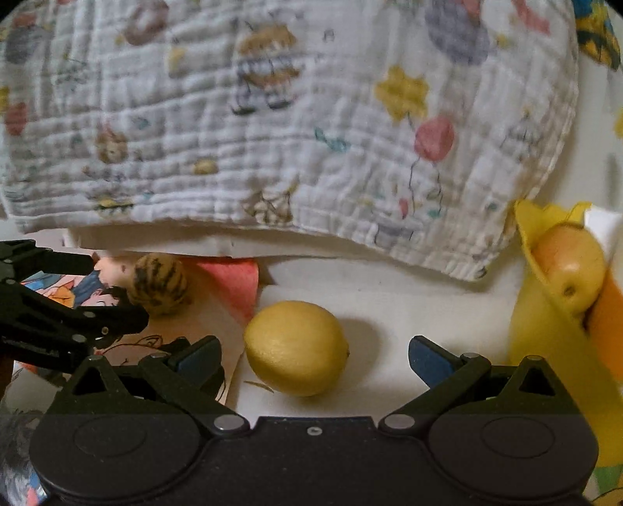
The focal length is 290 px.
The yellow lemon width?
Maybe 6.1 cm.
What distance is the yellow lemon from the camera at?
14.9 cm from the camera.
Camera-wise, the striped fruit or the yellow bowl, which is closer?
Going with the yellow bowl.
